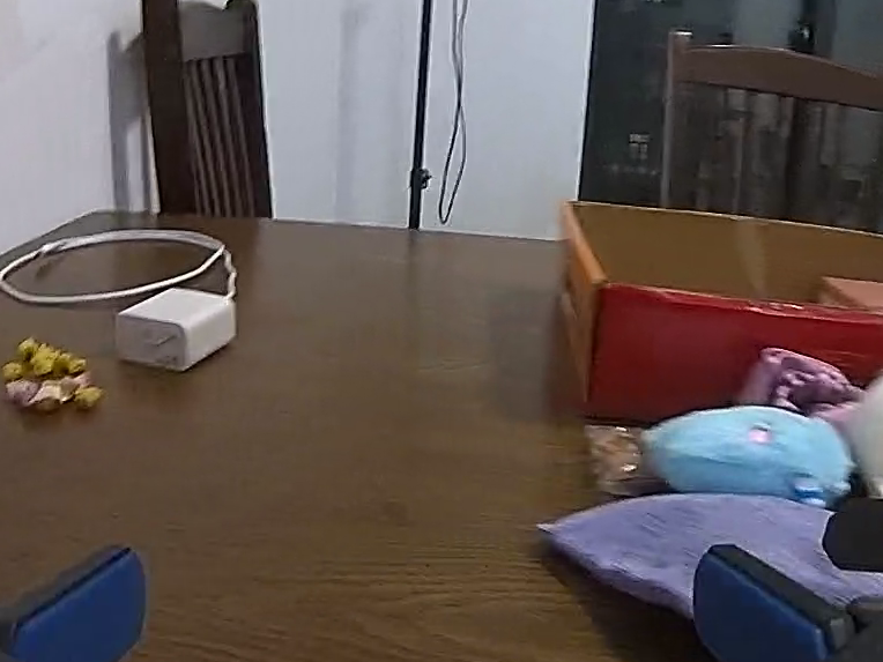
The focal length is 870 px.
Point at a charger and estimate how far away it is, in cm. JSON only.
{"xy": [175, 328], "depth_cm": 44.9}
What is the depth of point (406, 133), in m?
2.031
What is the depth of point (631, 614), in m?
0.281
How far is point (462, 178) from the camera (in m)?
2.056
